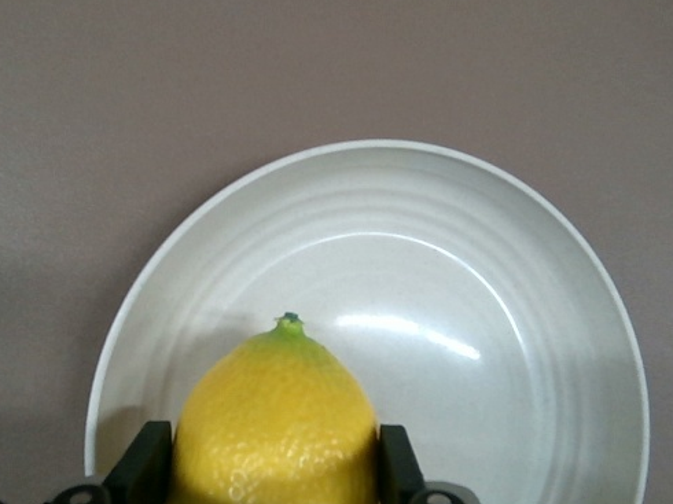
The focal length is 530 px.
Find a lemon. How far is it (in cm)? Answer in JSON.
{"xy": [274, 463], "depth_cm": 12.9}
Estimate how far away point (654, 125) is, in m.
0.23
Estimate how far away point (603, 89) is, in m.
0.23
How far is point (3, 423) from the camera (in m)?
0.17
